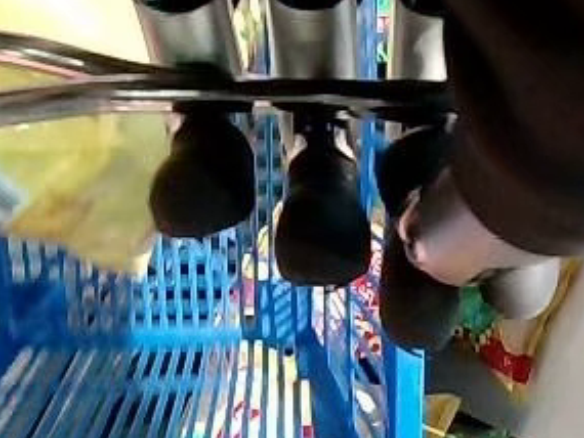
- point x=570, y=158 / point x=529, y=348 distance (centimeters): 51.3
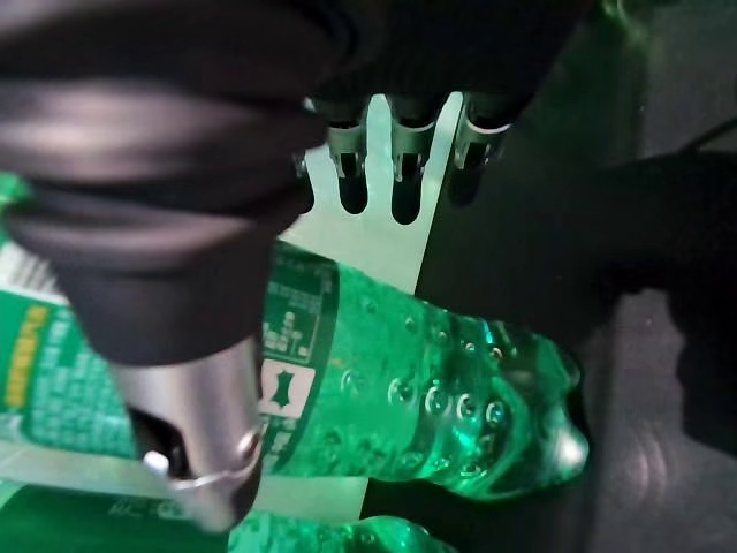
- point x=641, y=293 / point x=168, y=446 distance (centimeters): 19.4
